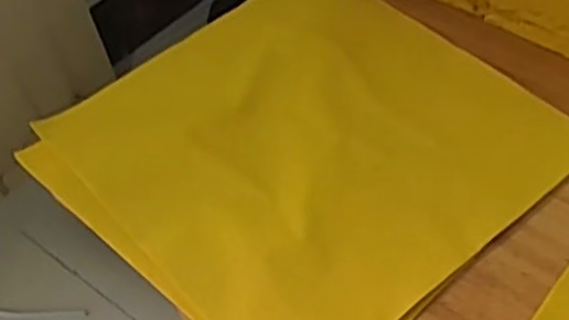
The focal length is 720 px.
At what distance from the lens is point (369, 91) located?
564 millimetres

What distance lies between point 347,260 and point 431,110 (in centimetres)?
14.7

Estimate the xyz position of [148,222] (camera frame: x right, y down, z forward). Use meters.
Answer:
(-0.094, 0.044, 0.505)

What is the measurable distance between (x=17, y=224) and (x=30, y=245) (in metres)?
0.04

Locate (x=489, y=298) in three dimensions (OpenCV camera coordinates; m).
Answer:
(0.129, 0.087, 0.439)

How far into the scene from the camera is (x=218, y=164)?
0.53 m

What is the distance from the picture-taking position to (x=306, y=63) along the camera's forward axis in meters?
0.59

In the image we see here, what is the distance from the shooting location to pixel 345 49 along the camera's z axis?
59.3 cm

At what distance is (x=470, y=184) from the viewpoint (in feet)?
1.63

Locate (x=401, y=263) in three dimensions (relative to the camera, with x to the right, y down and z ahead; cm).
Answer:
(7.7, 6.7, 46.1)

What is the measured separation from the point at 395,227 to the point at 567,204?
0.12 metres

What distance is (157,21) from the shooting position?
133.3 cm

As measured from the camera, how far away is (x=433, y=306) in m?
0.44

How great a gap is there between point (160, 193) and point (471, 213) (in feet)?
0.71

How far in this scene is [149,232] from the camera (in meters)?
0.50

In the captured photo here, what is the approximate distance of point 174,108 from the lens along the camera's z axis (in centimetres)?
57.1
